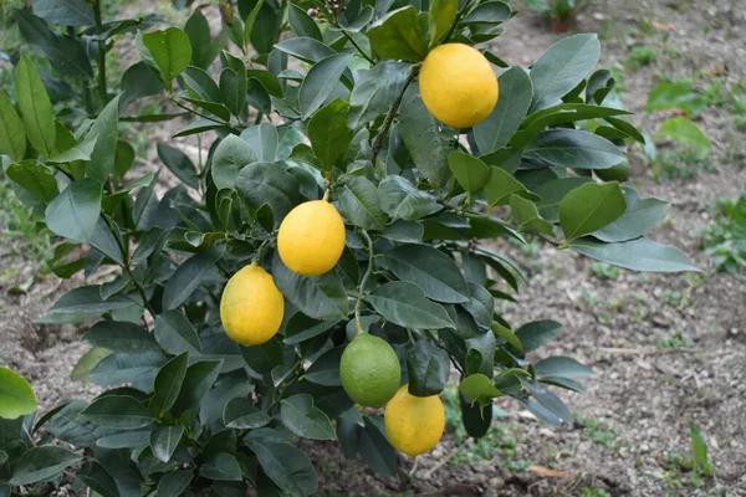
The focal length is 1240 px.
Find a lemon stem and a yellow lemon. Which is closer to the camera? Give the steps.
Lemon stem: at (363, 282), depth ≈ 108.2 cm
Yellow lemon: at (458, 85), depth ≈ 94.4 cm
Depths: 94.4 < 108.2
Closer: yellow lemon
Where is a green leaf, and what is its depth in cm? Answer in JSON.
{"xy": [635, 255], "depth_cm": 105.4}
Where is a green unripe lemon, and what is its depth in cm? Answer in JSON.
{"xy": [369, 370], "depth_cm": 102.1}
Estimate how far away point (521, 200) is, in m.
1.00
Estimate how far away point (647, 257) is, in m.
1.05
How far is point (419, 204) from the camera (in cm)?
103.2
